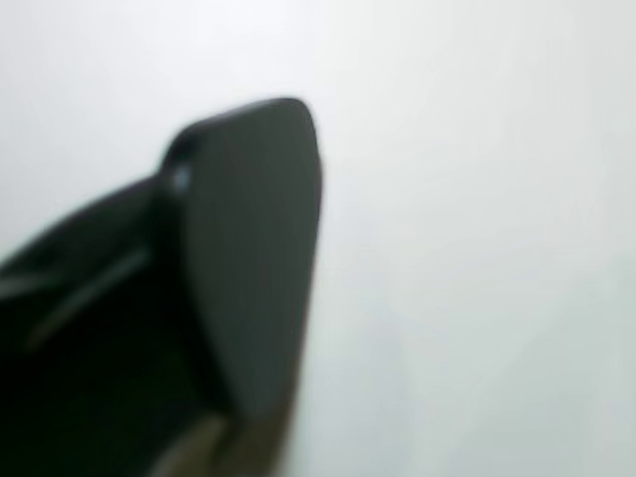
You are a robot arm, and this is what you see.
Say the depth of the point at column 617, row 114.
approx. 5.0 inches
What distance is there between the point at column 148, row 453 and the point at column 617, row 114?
approx. 3.6 inches
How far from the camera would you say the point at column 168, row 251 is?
approx. 3.0 inches
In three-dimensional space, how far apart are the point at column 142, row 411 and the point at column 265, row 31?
approx. 2.8 inches
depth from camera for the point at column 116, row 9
approx. 5.3 inches
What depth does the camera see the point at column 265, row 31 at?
approx. 5.3 inches
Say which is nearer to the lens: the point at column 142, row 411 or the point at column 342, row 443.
the point at column 142, row 411
